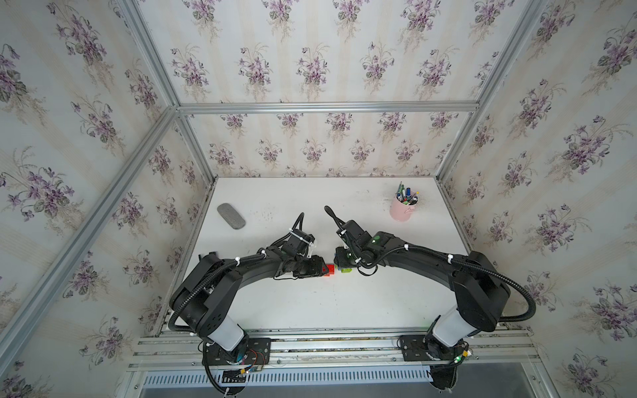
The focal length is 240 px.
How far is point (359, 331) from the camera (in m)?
0.799
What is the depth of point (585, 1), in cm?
62.1
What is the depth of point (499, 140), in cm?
90.4
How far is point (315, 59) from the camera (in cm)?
86.4
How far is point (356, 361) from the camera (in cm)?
73.1
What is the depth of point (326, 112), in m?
1.016
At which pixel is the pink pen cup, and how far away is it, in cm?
(402, 205), 97.9 cm
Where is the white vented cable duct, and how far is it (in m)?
(353, 375), 0.707 m
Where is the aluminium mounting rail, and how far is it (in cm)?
(292, 348), 75.7 cm
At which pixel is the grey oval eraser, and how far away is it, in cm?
(229, 214), 104.0 cm
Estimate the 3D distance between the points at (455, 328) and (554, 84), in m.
0.738
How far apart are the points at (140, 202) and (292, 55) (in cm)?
70.9
